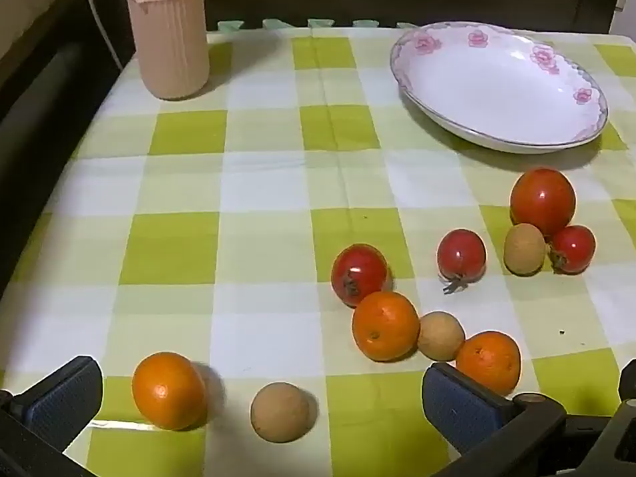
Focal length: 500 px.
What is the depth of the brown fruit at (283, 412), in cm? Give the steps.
Physical size ≈ 2.8 cm
Edges: (270, 442), (295, 385)
Apparent size = sqrt((295 - 270)^2 + (442 - 385)^2) = 62 px
Distance = focal length * physical size / apparent size = 500 * 2.8 / 62 = 22.6 cm
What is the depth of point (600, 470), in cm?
6.0
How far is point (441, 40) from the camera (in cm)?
40.6
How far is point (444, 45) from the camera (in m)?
0.41
